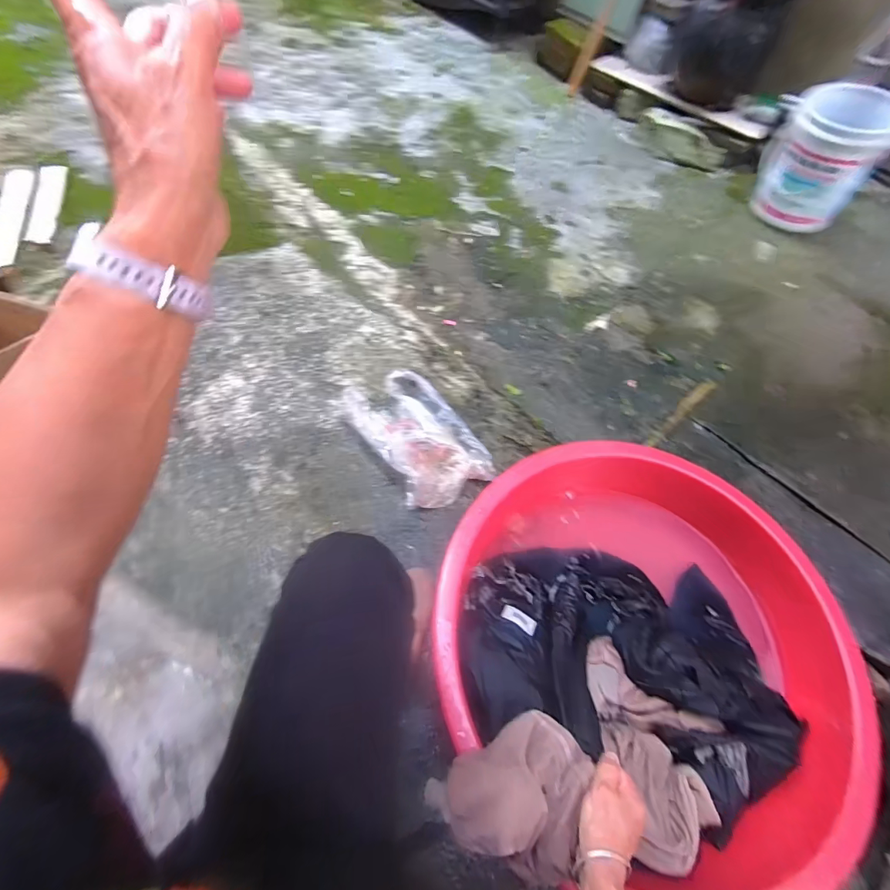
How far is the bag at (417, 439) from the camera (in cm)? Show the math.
Endpoints: (351, 386), (437, 509)
Real size ≈ 34.2 cm
Size in the image = √((437 - 351)² + (509 - 386)²) = 150 px
Focal length ≈ 440 px
Distance = focal length × real size / size in the image = 440 × 34.2 / 150 = 100.3 cm
